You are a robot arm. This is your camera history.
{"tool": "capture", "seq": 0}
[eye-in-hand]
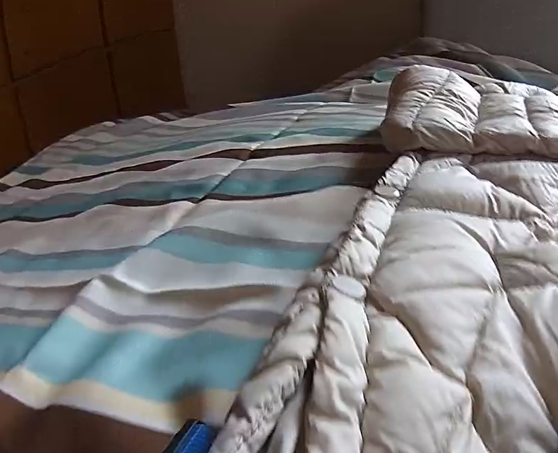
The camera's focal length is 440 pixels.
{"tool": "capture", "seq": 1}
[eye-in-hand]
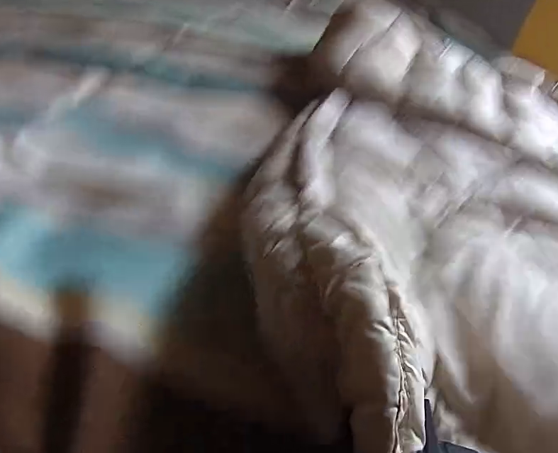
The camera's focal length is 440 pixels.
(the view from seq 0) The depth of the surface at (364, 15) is 133.4 centimetres.
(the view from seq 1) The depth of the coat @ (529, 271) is 19.9 centimetres.
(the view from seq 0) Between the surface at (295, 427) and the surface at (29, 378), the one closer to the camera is the surface at (295, 427).
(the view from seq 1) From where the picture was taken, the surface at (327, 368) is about 11.2 centimetres away.
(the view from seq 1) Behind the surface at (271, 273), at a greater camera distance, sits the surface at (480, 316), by 3.2 centimetres.
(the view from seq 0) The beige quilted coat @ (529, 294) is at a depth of 14.8 centimetres.
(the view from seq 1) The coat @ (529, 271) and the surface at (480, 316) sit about 5.7 centimetres from each other.
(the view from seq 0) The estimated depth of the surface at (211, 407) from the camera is 15.7 centimetres.
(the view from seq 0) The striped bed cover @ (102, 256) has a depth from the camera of 31.3 centimetres.
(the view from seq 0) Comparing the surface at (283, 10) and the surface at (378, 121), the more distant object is the surface at (283, 10).
